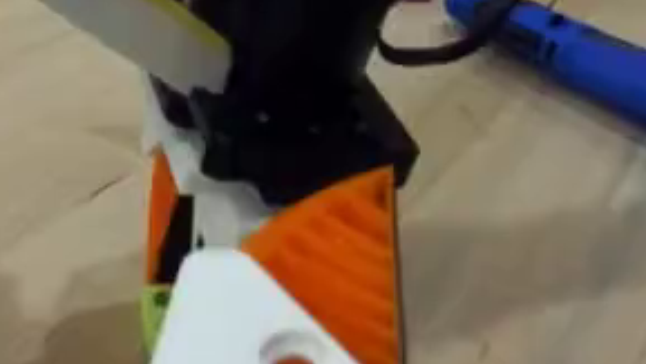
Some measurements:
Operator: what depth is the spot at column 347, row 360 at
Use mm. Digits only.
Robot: 106
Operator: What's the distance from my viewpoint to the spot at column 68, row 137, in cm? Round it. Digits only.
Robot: 47
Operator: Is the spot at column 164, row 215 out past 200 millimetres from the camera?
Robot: Yes.
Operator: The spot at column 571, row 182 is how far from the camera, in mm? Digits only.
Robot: 470
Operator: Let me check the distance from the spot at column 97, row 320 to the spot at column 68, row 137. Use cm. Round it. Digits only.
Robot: 14
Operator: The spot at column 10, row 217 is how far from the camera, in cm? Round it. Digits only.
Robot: 41
